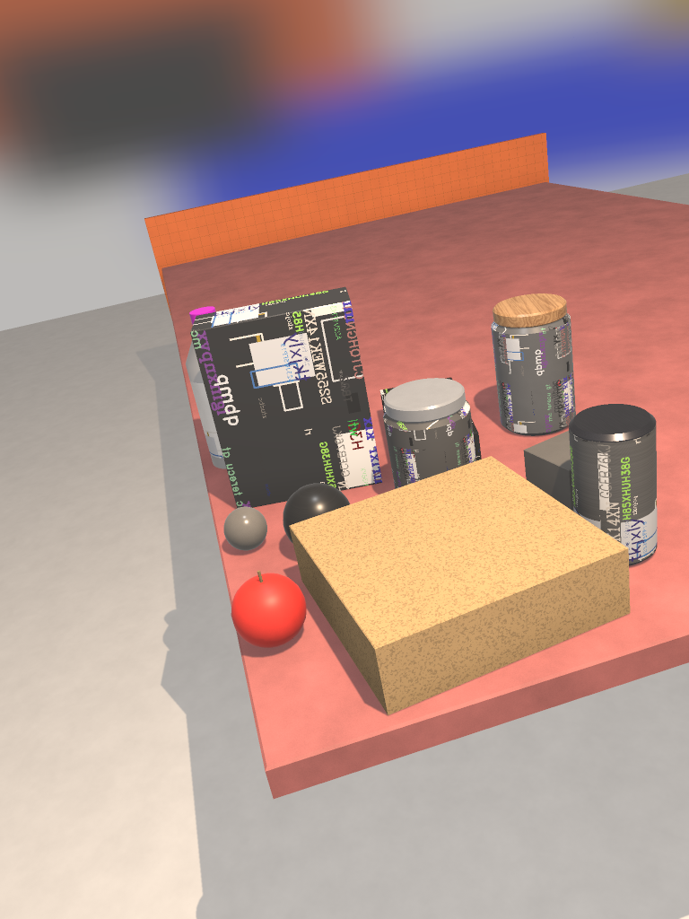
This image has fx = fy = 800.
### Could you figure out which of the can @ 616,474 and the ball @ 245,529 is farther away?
The ball

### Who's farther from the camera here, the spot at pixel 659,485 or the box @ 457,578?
The spot at pixel 659,485

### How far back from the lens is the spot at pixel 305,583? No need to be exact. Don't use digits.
Seven hundred twelve millimetres

